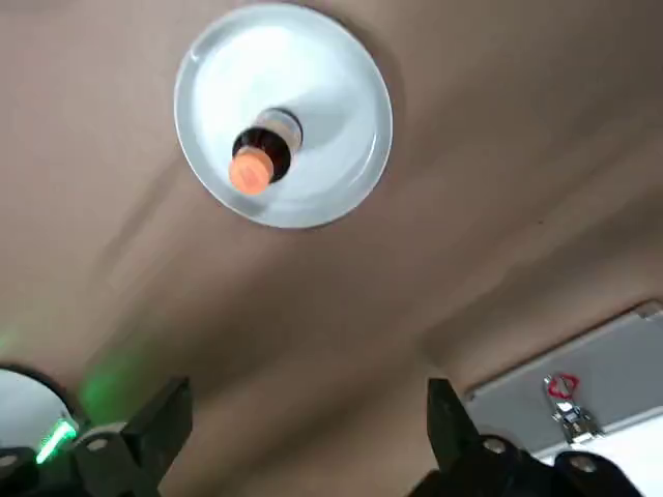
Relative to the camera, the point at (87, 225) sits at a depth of 43 cm.
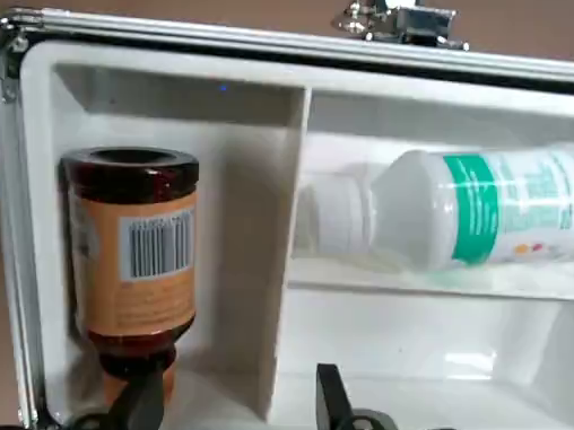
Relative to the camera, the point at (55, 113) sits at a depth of 13 cm.
